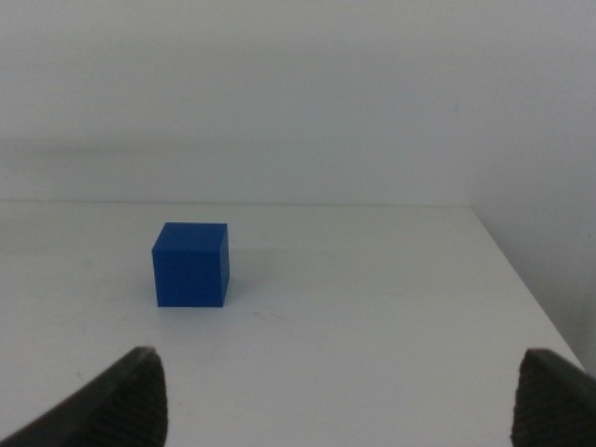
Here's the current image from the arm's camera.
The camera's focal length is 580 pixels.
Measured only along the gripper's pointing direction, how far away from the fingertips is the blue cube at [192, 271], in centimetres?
About 31.0 centimetres.
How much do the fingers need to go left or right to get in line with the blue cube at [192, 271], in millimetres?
102 millimetres left, approximately.
